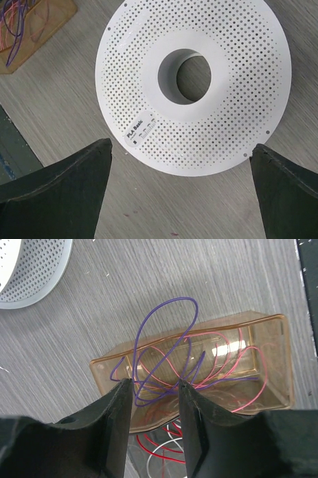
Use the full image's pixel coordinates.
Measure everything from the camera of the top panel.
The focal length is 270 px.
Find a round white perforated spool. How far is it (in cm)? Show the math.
Pixel: (239, 88)
Edge pixels: (121, 145), (264, 2)
Apparent span = √((264 − 121)² + (145 − 2)²) = 202 px
True span ≈ 19.8 cm
Depth = focal length × true span ÷ apparent span = 270 × 19.8 ÷ 202 = 26.5 cm
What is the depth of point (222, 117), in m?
0.26
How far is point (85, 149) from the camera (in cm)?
12.8
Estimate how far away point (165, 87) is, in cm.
28.8
